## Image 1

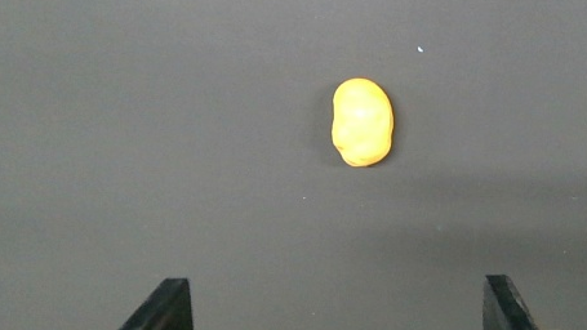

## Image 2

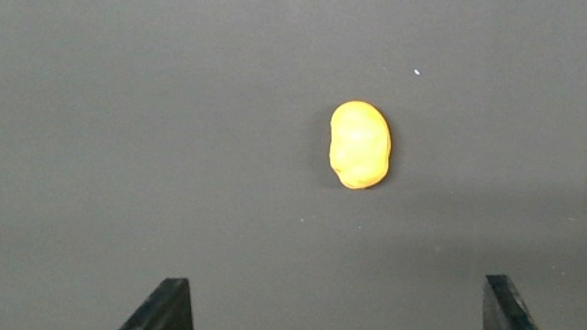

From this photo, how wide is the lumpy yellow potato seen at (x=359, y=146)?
65 millimetres
